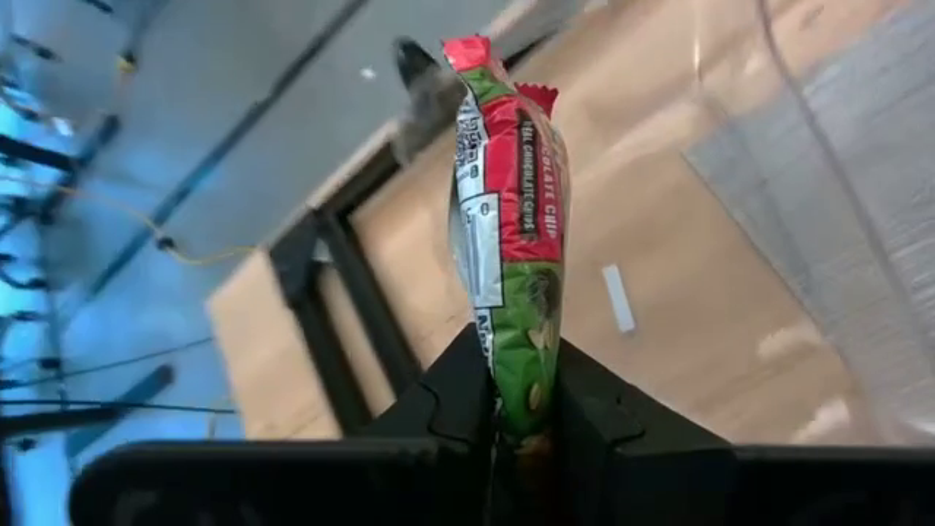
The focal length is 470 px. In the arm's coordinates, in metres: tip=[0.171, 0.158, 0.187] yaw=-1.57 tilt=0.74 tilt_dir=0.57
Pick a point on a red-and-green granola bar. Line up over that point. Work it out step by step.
Red-and-green granola bar: pixel (509, 240)
Where the gripper would land: (635, 374)
Error right in the picture ≈ 0.013 m (measured in the arm's xy plane; from this camera angle, the point appears left of the landing spot)
Error up in the picture ≈ 0.015 m
Picture right, in the arm's axes = (cos(yaw), sin(yaw)) = (cos(-1.57), sin(-1.57)) = (0.001, -1.000)
Picture up, in the arm's axes = (-sin(yaw), cos(yaw)) = (1.000, 0.001)
Move = error right · picture right + error up · picture up = 0.013 · (0.001, -1.000) + 0.015 · (1.000, 0.001) = (0.015, -0.013) m
New position = tip + move = (0.171, 0.158) + (0.015, -0.013) = (0.186, 0.145) m
Length of the move = √(0.015² + (-0.013)²) = 0.01985 m
Lined up before the move (within 0.02 m)? 0.01985 < 0.02, so yes
